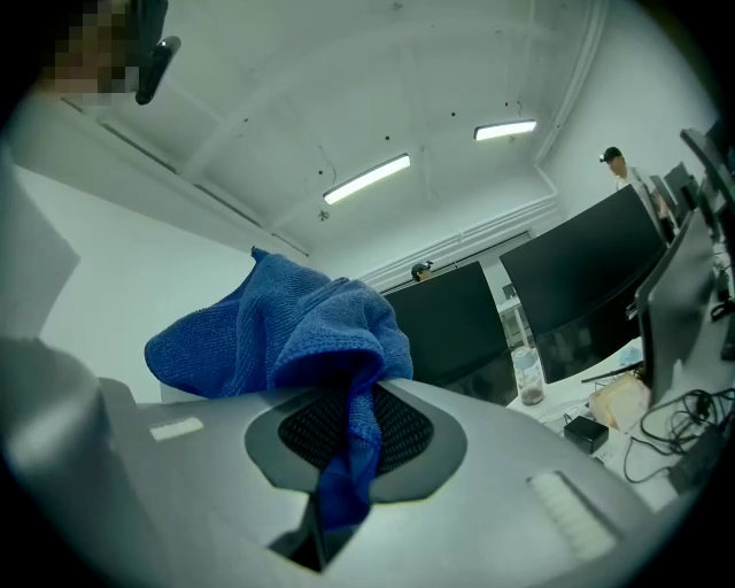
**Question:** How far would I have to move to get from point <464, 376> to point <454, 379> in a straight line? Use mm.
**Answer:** Roughly 24 millimetres

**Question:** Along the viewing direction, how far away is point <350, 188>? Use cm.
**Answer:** Roughly 198.2 centimetres

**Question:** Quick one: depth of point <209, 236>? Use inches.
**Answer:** Roughly 67.6 inches

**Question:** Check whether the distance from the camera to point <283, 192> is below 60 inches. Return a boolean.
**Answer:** False

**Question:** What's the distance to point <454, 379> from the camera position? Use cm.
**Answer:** Roughly 33.7 centimetres

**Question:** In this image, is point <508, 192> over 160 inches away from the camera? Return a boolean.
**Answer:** False

